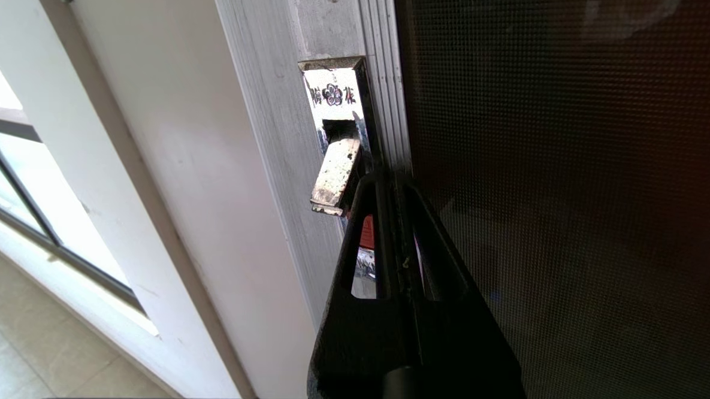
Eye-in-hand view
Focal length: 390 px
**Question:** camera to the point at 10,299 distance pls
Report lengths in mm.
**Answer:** 2529

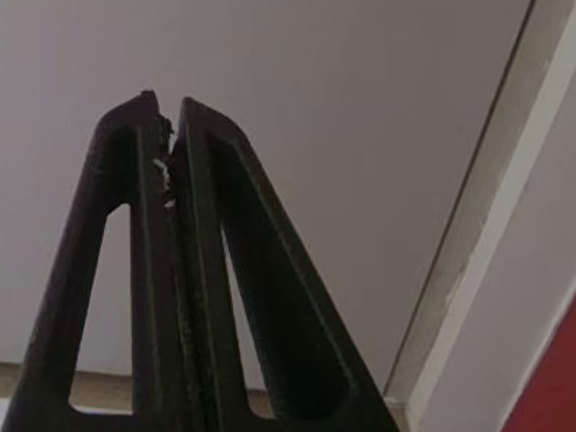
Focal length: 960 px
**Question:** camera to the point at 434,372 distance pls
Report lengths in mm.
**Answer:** 1083

